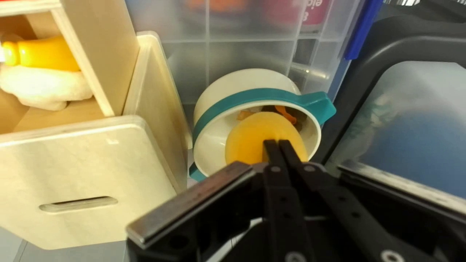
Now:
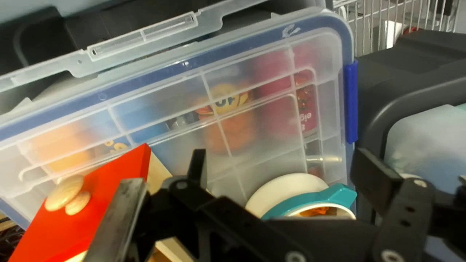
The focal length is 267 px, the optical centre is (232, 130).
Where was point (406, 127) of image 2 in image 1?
[405, 72]
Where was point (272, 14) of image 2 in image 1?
out of view
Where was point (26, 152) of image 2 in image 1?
out of view
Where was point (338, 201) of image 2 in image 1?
[311, 111]
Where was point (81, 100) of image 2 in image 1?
out of view
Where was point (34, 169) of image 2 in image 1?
out of view
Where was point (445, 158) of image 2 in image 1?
[430, 112]
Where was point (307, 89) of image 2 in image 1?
out of view
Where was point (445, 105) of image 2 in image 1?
[452, 63]
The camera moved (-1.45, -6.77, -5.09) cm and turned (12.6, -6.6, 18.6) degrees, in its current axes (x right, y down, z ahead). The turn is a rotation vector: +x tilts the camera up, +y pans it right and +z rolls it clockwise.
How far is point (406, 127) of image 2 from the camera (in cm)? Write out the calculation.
Same point in image 1: (405, 72)
Lens distortion: small
With the camera's turn undone = (405, 72) rotated by (-12.6, 6.6, -18.6) degrees = (422, 70)
Disparity in y = 70 − 127 = -57 px
Pixels from centre = 70 − 130 = -60 px
Depth = (focal length × move down − pixels from centre × move ahead) / disparity = (267 × (-6.77) − (-60) × (-5.09)) / (-57) = (-1807.59 − 305.4) / (-57) = -2112.99 / (-57) = 37.1 cm
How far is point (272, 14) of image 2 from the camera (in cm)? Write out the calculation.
Same point in image 1: out of view, so can't triangulate
Estimated depth ≈ 27.9 cm
